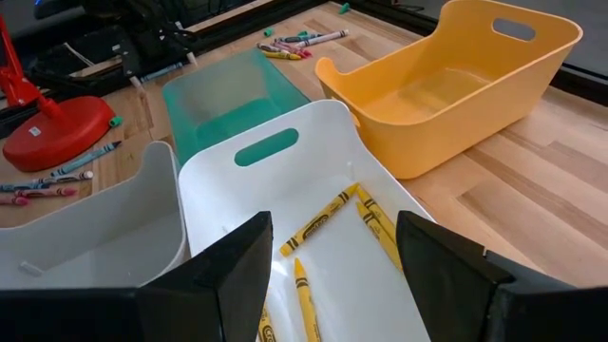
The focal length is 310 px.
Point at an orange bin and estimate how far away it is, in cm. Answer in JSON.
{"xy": [440, 94], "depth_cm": 35.1}
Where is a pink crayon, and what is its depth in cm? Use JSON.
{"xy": [62, 191], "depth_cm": 36.8}
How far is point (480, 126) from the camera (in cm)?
26.3
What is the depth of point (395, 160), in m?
0.25
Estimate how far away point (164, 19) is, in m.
0.55
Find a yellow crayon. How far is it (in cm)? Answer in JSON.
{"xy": [305, 232], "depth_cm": 25.9}
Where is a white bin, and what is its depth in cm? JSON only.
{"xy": [288, 184], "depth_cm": 28.7}
